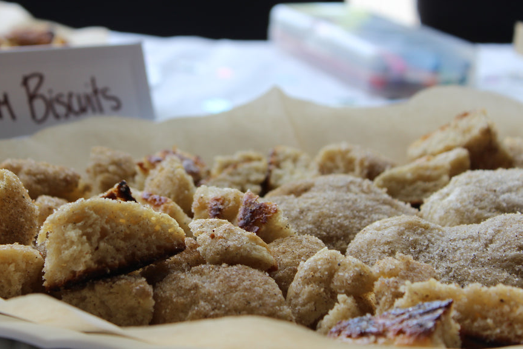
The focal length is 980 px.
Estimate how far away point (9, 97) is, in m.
0.48
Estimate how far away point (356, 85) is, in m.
0.64
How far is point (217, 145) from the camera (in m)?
0.49
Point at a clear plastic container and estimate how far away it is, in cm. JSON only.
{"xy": [370, 49], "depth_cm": 63.7}
